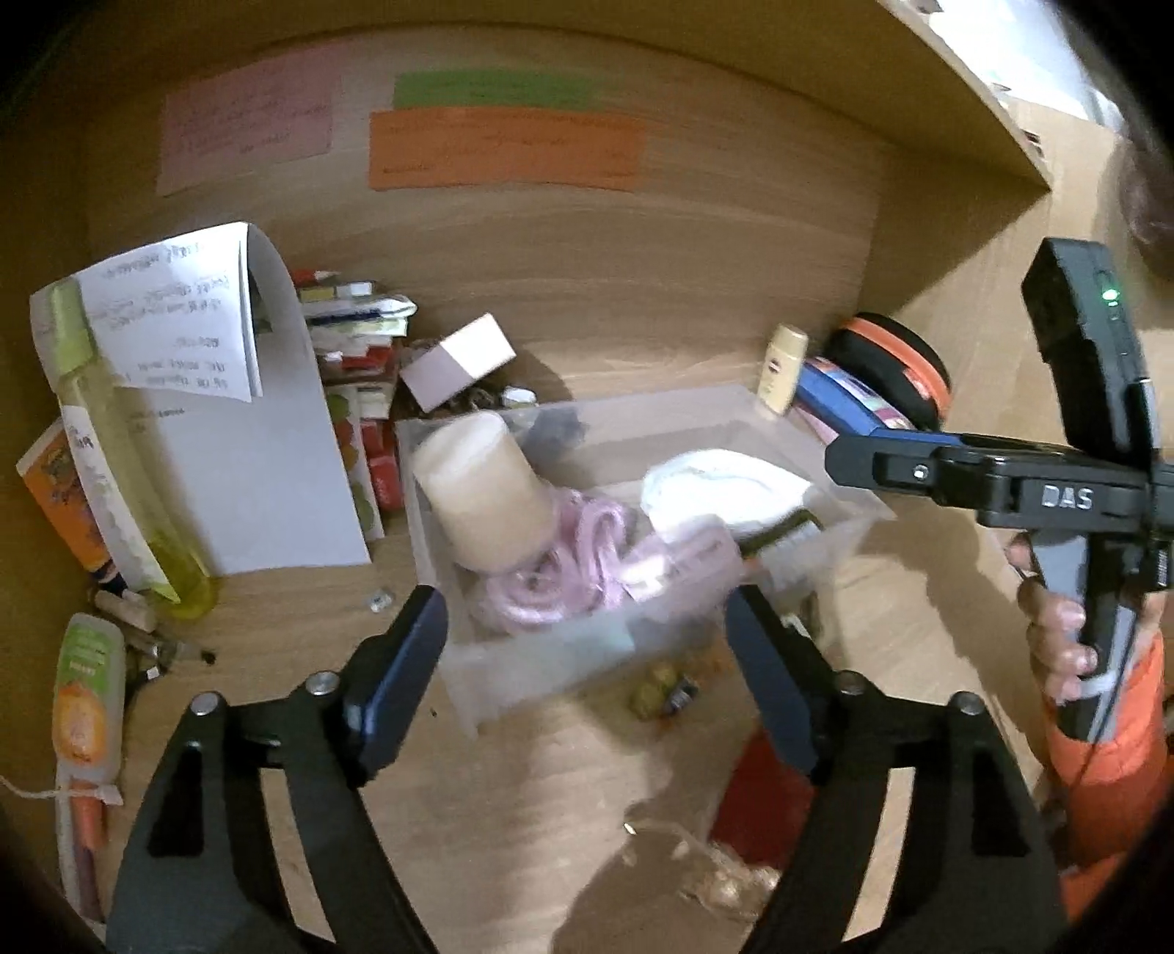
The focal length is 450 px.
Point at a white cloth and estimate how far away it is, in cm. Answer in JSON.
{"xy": [727, 485], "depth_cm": 25.9}
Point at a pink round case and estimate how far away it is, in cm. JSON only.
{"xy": [683, 566], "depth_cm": 20.8}
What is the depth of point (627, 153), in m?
0.289
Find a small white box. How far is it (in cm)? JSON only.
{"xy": [459, 360], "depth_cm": 27.7}
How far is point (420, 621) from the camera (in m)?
0.089
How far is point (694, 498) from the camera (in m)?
0.257
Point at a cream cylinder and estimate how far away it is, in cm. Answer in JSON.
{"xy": [485, 500], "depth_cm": 21.2}
